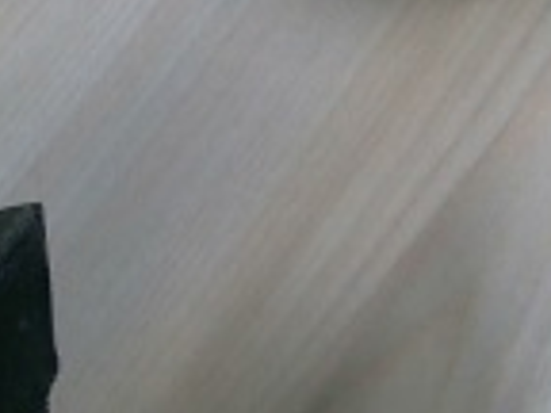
Give the depth of the point at [254, 407] relative to the camera. Report lengths in centimeters.
Answer:
About 14.1 cm from the camera.
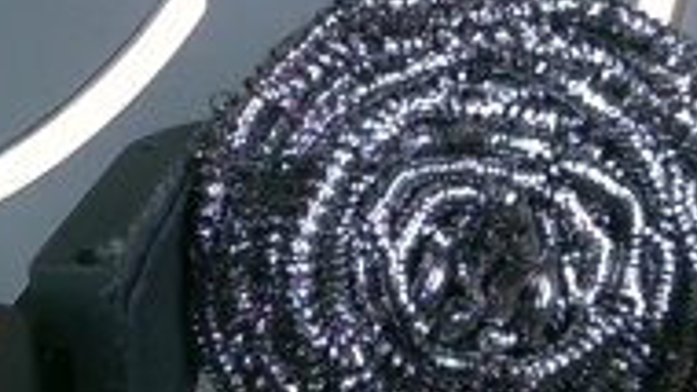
Give the depth of the point at [665, 192] relative to the camera. Report lengths in centimeters.
Answer:
About 7.5 cm from the camera.
